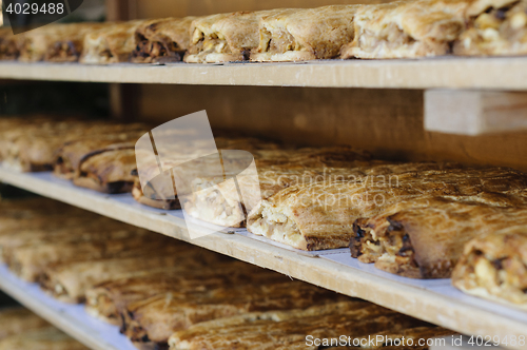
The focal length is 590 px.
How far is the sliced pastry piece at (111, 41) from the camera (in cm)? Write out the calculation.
Edges: (80, 61), (142, 20)
Real size ≈ 32.7 cm
Size in pixels = sqrt((142 - 80)^2 + (61 - 20)^2) = 74 px
Distance = focal length * real size / size in pixels = 590 * 32.7 / 74 = 260.7 cm
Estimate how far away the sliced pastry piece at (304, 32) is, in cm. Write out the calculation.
Edges: (250, 59), (359, 5)
Real size ≈ 33.9 cm
Size in pixels = sqrt((359 - 250)^2 + (59 - 5)^2) = 122 px
Distance = focal length * real size / size in pixels = 590 * 33.9 / 122 = 163.9 cm
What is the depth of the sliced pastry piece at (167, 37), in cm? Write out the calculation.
Edges: (131, 60), (194, 18)
Real size ≈ 29.0 cm
Size in pixels = sqrt((194 - 131)^2 + (60 - 18)^2) = 76 px
Distance = focal length * real size / size in pixels = 590 * 29.0 / 76 = 225.1 cm
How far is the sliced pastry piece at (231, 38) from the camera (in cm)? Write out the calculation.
Edges: (184, 60), (279, 9)
Real size ≈ 35.1 cm
Size in pixels = sqrt((279 - 184)^2 + (60 - 9)^2) = 108 px
Distance = focal length * real size / size in pixels = 590 * 35.1 / 108 = 191.8 cm
